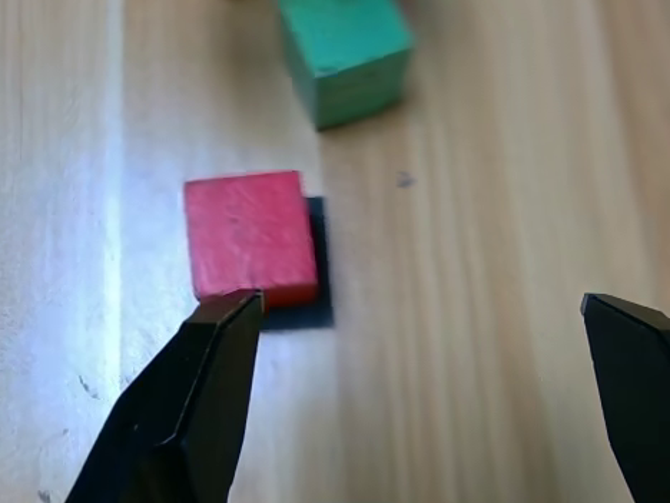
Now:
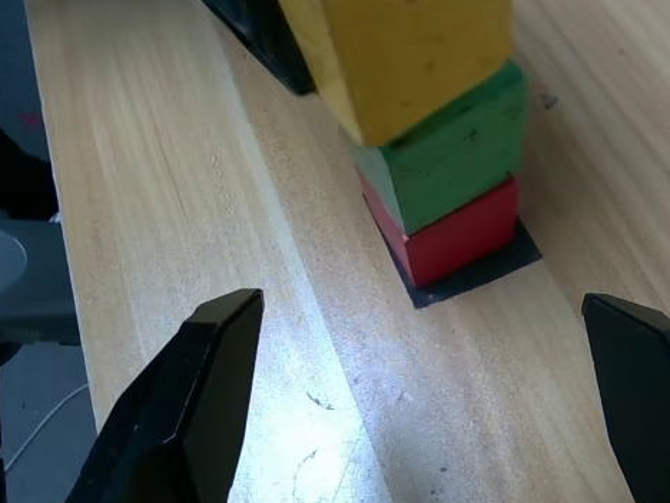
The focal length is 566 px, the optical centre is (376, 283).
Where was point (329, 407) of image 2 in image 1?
[95, 396]
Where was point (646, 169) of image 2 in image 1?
[448, 278]
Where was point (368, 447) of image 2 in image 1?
hidden
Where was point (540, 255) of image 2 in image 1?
[330, 320]
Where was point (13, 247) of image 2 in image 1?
out of view
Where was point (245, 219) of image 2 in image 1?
[82, 179]
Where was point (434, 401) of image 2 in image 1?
hidden
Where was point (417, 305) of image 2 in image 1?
hidden
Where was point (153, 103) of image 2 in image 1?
[28, 4]
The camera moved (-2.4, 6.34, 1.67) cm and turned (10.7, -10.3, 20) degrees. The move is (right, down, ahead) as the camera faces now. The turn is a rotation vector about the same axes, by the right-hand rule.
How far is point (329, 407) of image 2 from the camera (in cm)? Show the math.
In image 1: (95, 396)
Lens distortion: small
Without the rotation = (95, 396) rotated by (-10.7, 10.3, -20) degrees = (269, 573)
Disparity in y = 573 - 407 = 166 px
Pixels from centre = 573 - 283 = 290 px
Depth = (focal length · move down - pixels from centre · move ahead) / disparity = (566 · 6.34 - 290 · 1.67) / 166 = (3588.44 - 484.3) / 166 = 3104.14 / 166 = 18.7 cm
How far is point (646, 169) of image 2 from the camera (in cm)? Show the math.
In image 1: (448, 278)
Lens distortion: small
Without the rotation = (448, 278) rotated by (-10.7, 10.3, -20) degrees = (567, 341)
Disparity in y = 341 - 169 = 172 px
Pixels from centre = 341 - 283 = 58 px
Depth = (focal length · move down - pixels from centre · move ahead) / disparity = (566 · 6.34 - 58 · 1.67) / 172 = (3588.44 - 96.86) / 172 = 3491.58 / 172 = 20.3 cm
